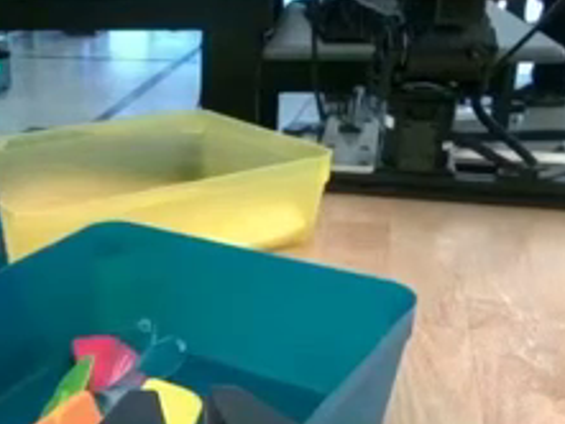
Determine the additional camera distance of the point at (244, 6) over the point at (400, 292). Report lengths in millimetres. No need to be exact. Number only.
657
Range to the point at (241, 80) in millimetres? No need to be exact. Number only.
1098
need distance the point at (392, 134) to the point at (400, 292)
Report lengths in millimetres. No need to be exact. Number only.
366
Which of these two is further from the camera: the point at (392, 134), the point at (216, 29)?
point at (216, 29)
